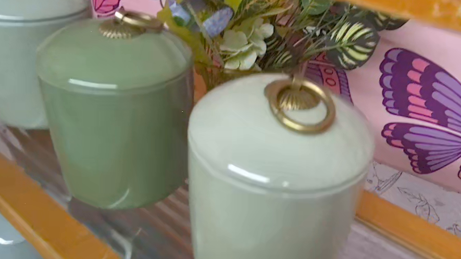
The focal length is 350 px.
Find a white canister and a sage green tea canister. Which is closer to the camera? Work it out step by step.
White canister: at (279, 142), depth ≈ 12.4 cm
Sage green tea canister: at (113, 66), depth ≈ 16.2 cm
Comparison: 12.4 < 16.2
Closer to the camera: white canister
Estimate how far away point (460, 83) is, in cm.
46.7
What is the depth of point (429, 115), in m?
0.50
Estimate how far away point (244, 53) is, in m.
0.36
